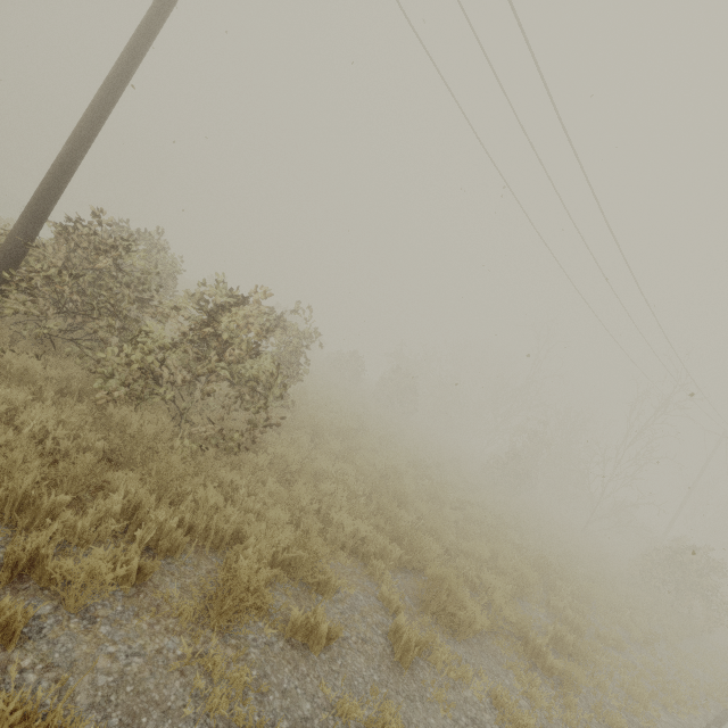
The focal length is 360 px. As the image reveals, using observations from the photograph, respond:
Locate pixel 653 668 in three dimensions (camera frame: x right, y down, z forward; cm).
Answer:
(670, 705, 843)

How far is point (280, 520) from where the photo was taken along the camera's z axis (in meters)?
5.14

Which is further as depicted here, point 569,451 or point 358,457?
point 569,451

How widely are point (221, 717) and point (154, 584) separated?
128cm

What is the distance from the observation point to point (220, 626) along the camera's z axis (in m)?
3.38

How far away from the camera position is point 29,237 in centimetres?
542

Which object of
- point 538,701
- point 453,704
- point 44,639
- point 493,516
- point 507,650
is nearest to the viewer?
point 44,639

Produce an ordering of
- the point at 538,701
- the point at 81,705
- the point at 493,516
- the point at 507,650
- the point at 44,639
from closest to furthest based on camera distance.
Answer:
the point at 81,705 → the point at 44,639 → the point at 538,701 → the point at 507,650 → the point at 493,516

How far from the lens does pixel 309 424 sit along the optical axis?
1082 centimetres

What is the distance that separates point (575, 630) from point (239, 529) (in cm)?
771

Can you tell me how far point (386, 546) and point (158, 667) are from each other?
3949mm

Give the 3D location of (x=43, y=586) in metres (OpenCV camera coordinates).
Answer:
(-2.51, 1.74, 2.85)

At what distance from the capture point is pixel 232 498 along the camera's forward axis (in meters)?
5.44

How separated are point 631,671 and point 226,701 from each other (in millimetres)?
9252

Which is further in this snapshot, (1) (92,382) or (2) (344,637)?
(1) (92,382)

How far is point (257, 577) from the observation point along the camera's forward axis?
12.1ft

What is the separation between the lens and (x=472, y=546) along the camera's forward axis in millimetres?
8250

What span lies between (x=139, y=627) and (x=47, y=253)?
19.7 feet

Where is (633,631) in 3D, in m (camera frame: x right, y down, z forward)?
(7.03, 7.00, 9.52)

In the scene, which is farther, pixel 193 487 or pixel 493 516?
pixel 493 516

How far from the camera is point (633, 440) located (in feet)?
71.8

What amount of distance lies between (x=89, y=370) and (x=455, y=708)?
678 centimetres
